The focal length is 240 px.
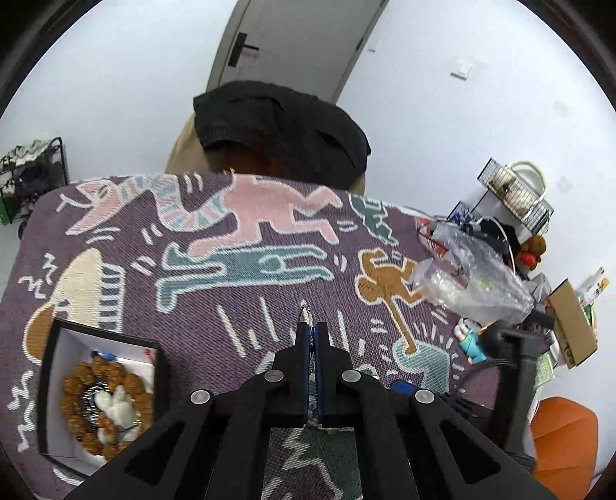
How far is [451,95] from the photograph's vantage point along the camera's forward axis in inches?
27.26

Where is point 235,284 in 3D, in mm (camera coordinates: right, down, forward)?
(-83, 19, 257)

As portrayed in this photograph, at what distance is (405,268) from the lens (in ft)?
1.31

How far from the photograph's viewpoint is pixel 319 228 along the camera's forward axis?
0.39 metres

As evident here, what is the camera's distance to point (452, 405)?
16.7 cm

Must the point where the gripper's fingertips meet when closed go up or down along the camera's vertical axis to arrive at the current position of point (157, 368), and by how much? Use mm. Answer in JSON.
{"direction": "down", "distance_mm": 32}

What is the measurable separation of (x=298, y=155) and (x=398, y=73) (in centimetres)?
100.9

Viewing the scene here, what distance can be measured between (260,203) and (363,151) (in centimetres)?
39.1

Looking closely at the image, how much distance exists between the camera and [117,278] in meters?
0.20

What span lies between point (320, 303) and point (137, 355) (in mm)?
208

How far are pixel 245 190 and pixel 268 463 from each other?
0.35 metres

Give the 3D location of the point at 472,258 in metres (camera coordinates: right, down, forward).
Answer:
(0.330, -0.018, 0.402)

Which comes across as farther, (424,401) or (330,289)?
(330,289)

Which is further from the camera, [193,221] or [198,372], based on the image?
[193,221]

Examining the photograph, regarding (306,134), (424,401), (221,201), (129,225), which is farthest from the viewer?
(306,134)

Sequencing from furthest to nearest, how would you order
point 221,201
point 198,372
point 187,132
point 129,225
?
1. point 187,132
2. point 221,201
3. point 129,225
4. point 198,372

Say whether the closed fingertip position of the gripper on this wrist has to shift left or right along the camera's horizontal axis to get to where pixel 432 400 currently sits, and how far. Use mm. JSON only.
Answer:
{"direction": "right", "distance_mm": 42}

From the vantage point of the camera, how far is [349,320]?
0.929ft

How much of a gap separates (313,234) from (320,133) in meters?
0.32

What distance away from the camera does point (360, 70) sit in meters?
1.13

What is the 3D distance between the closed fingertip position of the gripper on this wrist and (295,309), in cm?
13.8

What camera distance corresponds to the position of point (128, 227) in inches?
9.67

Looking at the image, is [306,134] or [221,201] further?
[306,134]

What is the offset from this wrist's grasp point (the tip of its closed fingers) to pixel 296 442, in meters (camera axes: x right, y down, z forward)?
(-0.012, 0.119, 0.037)

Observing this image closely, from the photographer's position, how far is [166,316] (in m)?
0.20

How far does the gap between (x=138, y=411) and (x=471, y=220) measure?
0.88m

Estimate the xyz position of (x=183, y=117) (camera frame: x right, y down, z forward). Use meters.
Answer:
(-0.783, -0.931, 1.092)
